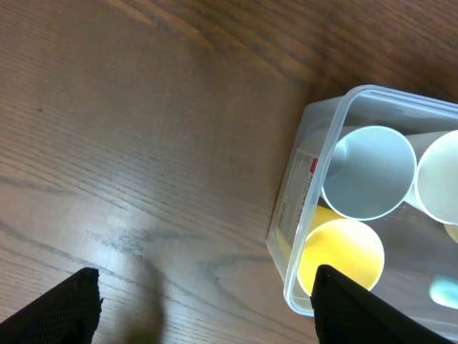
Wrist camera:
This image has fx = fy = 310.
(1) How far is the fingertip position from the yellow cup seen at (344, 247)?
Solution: about 9.1 in
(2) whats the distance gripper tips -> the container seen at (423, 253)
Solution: about 14.9 in
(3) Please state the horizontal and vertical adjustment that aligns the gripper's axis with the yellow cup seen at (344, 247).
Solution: 5.2 in to the right, 4.5 in down
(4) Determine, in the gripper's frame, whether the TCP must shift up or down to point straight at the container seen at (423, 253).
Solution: down
